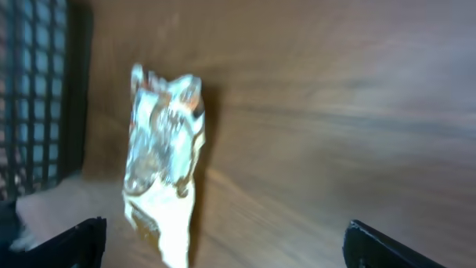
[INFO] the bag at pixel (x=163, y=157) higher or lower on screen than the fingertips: higher
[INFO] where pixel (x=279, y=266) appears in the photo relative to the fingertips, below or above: below
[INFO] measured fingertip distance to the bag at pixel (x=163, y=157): 22 cm
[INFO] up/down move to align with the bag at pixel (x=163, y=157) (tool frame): down 7 cm
